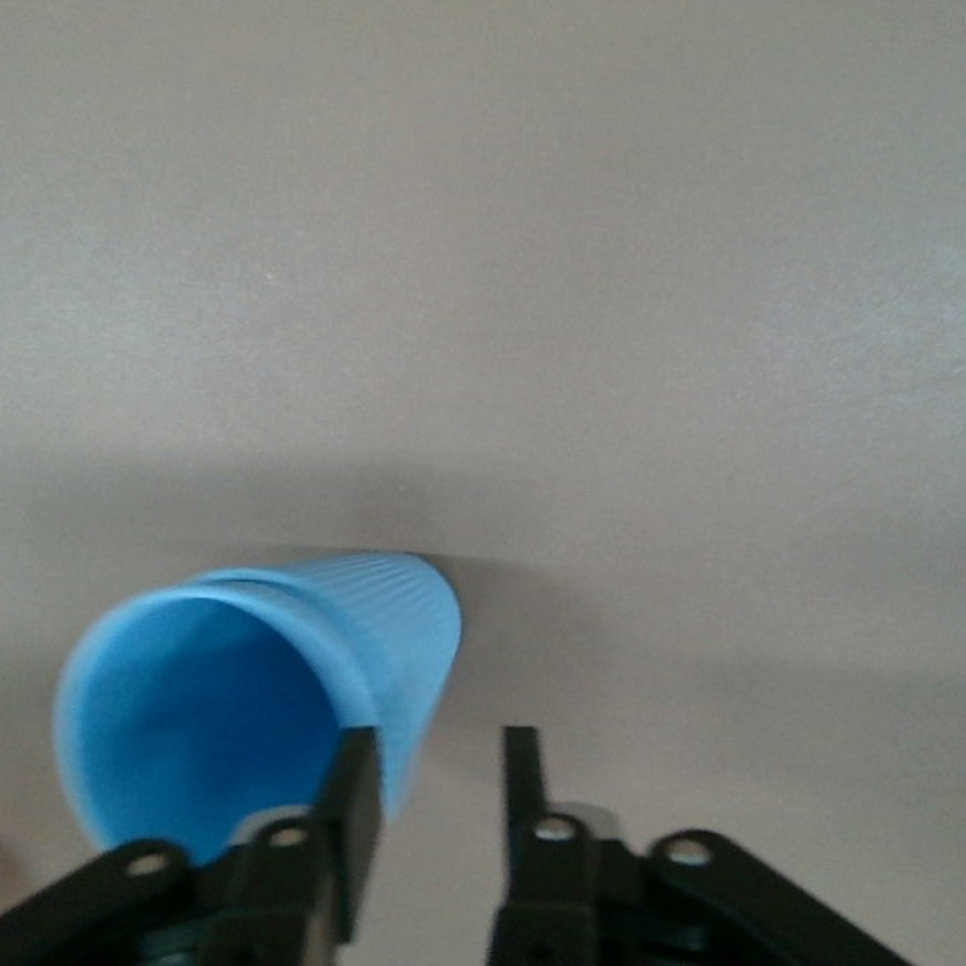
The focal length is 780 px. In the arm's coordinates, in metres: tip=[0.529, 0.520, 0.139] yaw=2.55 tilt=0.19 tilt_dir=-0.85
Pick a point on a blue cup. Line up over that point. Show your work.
Blue cup: pixel (210, 695)
Spot straight below the gripper: (526, 616)
Gap right in the picture ≈ -0.073 m
Gap up in the picture ≈ 0.000 m
Picture right, in the arm's axes = (cos(yaw), sin(yaw)) = (cos(2.55), sin(2.55)) = (-0.830, 0.558)
Picture up, in the arm's axes = (-sin(yaw), cos(yaw)) = (-0.558, -0.830)
Move = gap right × picture right + gap up × picture up = -0.073 × (-0.830, 0.558) + 0.000 × (-0.558, -0.830) = (0.061, -0.041) m
Goal = tip + move = (0.529, 0.520) + (0.061, -0.041) = (0.590, 0.479) m
Distance to move = √(0.061² + (-0.041)²) = 0.073 m
Lined up already (within 0.02 m)? 0.073 ≥ 0.02, so no
